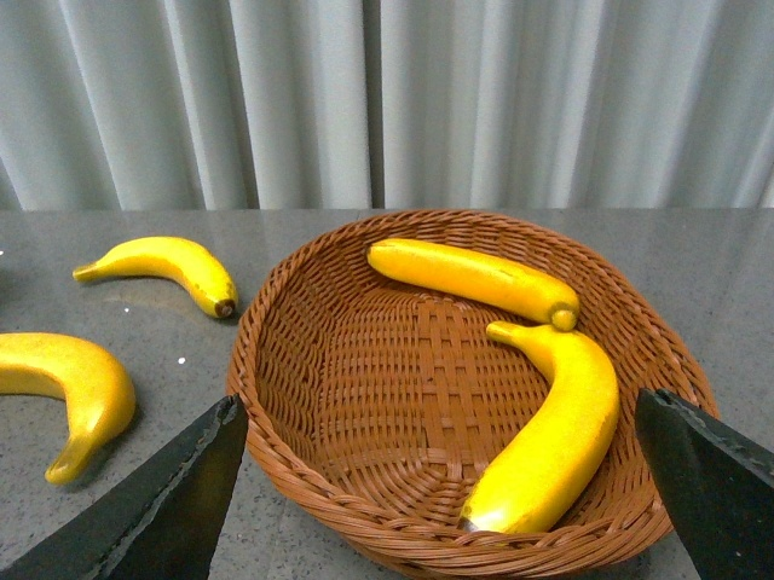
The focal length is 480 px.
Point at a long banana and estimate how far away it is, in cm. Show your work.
Location: (496, 280)
Endpoints: (372, 245), (579, 308)
Size in the image = √((579 - 372)² + (308 - 245)²) = 216 px
Real size ≈ 17.5 cm
Distance from the camera = focal length · real size / size in the image = 480 · 17.5 / 216 = 38.9 cm
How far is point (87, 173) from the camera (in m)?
0.669
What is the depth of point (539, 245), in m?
0.404
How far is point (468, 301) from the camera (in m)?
0.411
